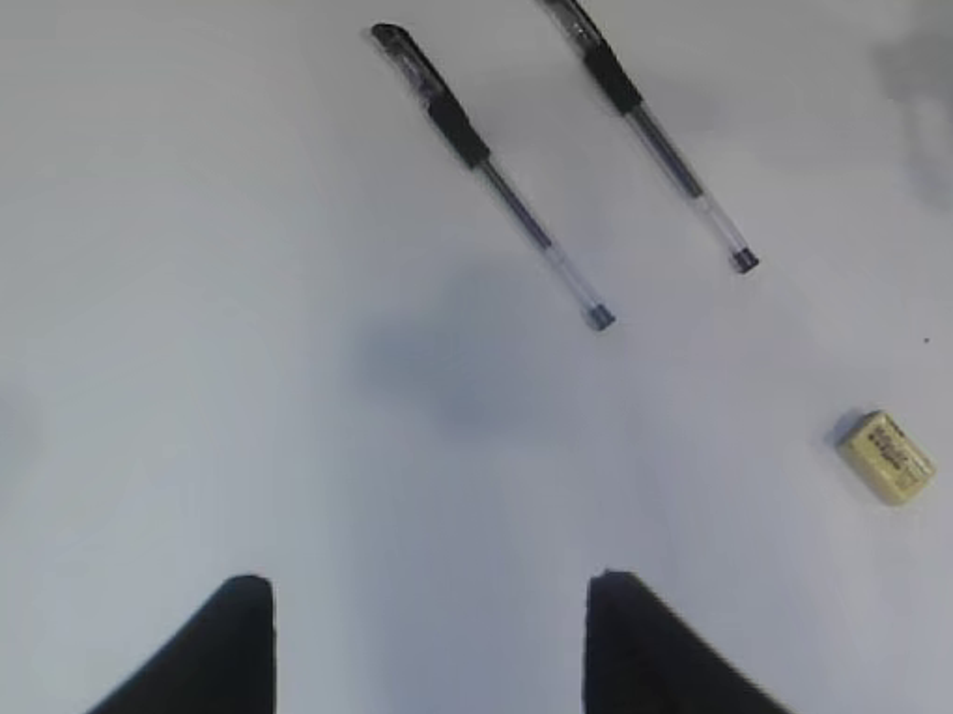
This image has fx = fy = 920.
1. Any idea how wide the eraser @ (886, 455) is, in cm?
2.3 centimeters
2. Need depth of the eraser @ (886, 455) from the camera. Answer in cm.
36.6 centimeters
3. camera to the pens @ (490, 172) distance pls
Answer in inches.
14.5 inches
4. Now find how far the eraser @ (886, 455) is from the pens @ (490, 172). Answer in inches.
7.6 inches
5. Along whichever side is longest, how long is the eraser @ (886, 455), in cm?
3.5 centimeters
